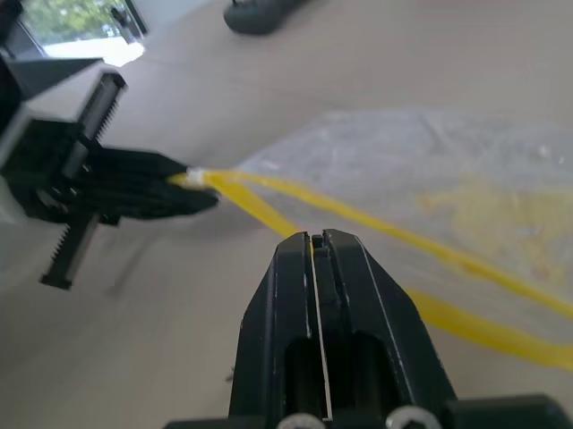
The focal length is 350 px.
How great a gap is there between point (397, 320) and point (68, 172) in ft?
0.56

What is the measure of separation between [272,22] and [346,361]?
0.44 metres

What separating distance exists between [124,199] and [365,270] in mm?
147

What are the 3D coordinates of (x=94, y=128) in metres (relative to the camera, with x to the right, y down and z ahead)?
(-0.098, -0.045, 0.182)

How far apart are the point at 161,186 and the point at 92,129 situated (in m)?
0.05

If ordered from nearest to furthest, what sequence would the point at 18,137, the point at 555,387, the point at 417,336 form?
the point at 417,336 → the point at 555,387 → the point at 18,137

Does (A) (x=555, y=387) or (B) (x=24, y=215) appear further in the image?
(B) (x=24, y=215)

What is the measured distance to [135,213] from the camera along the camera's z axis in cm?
18.9

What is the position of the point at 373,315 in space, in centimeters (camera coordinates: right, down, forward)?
(1.6, 1.8, 6.3)

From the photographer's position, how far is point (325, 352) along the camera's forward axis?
2.53 inches

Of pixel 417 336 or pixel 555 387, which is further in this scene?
pixel 555 387

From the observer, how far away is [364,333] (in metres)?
0.06

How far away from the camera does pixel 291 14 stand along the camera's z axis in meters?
0.44

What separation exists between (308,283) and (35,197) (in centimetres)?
15.9

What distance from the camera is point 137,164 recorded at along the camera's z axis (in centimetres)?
18.3

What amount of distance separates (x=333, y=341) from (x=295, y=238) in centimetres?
3.2

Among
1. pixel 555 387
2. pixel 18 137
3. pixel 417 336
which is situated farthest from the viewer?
pixel 18 137

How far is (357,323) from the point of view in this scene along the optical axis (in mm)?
62

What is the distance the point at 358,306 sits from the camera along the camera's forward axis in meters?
0.06

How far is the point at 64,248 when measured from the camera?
171 mm

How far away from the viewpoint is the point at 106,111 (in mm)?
190

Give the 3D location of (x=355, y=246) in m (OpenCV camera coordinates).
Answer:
(0.017, 0.007, 0.080)
